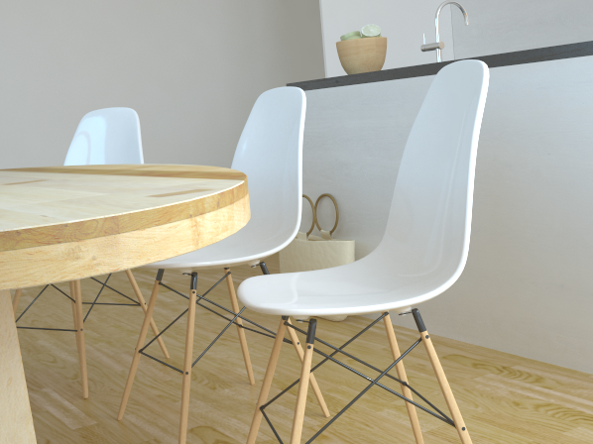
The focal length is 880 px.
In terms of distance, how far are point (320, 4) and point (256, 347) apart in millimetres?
2384

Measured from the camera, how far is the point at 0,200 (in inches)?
54.7

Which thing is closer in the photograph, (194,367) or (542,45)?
(194,367)

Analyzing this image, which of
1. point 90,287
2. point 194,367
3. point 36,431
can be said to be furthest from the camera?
point 90,287

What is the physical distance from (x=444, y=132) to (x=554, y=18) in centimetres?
323

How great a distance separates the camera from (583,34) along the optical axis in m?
4.60

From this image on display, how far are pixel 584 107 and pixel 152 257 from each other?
1.75m

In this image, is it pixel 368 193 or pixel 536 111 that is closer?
pixel 536 111

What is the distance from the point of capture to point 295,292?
71.9 inches

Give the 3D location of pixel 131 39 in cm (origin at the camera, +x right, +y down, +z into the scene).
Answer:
(-108, -120, 567)

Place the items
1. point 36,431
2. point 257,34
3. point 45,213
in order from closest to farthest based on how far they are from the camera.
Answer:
point 45,213
point 36,431
point 257,34

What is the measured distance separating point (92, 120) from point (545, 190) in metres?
1.61

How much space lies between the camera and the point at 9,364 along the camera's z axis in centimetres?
141

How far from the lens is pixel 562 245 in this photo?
2608 mm

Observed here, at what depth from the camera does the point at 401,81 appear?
3103mm

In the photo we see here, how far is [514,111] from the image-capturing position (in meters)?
2.69

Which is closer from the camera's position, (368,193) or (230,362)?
(230,362)

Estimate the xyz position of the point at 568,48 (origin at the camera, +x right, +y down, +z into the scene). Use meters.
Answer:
(0.77, -0.49, 2.48)

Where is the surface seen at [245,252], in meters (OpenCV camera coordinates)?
(-0.14, 0.08, 2.44)

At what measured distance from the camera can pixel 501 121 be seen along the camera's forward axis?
274cm

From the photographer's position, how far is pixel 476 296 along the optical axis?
2.94 metres

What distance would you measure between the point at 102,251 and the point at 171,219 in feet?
0.37

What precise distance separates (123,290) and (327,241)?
1470mm
